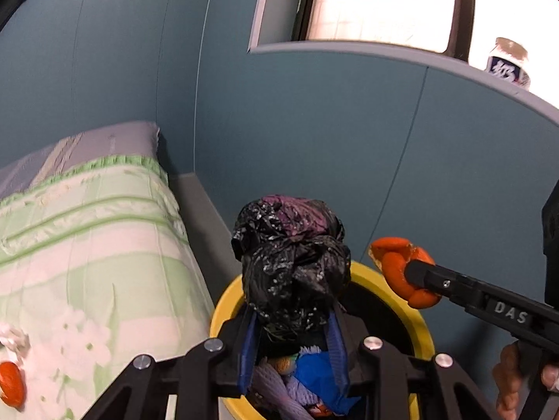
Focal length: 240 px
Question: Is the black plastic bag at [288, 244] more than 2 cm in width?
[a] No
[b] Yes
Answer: b

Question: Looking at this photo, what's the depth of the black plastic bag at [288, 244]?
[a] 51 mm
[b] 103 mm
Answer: b

